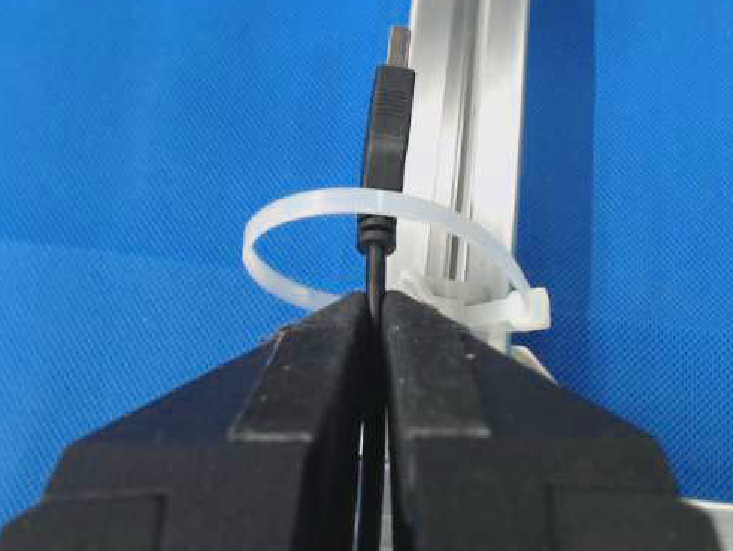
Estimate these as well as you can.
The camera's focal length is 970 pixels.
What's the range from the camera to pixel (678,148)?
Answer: 25.9 cm
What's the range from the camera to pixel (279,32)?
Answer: 27.2 cm
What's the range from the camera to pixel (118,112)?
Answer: 26.0 cm
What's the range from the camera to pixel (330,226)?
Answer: 24.6 cm
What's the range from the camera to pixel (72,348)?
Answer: 23.0 cm
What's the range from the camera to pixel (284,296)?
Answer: 18.7 cm
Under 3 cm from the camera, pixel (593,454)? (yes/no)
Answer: No
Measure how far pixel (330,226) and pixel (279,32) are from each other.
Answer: 6.3 cm
